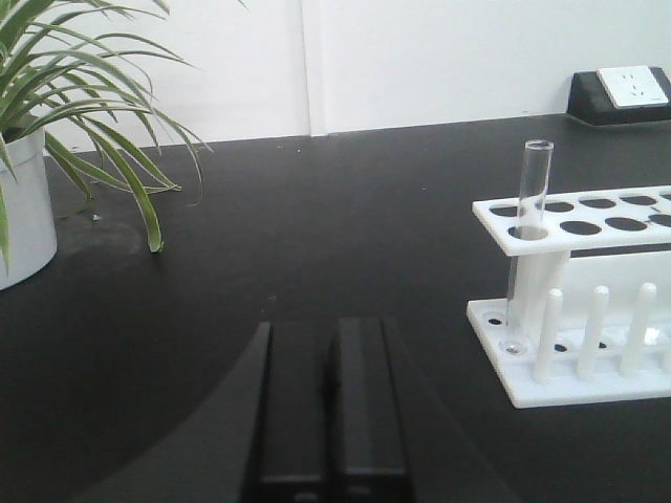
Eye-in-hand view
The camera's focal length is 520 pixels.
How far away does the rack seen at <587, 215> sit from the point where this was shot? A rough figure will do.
342 millimeters
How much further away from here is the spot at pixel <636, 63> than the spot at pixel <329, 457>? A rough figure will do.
802 millimeters
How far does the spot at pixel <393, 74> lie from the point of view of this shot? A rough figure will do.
848 millimeters
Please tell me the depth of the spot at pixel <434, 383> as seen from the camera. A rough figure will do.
344 millimeters
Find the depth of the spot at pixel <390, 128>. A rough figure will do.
881 millimeters
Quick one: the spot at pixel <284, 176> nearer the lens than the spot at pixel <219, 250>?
No
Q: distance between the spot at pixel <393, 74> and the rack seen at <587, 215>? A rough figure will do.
565 millimeters
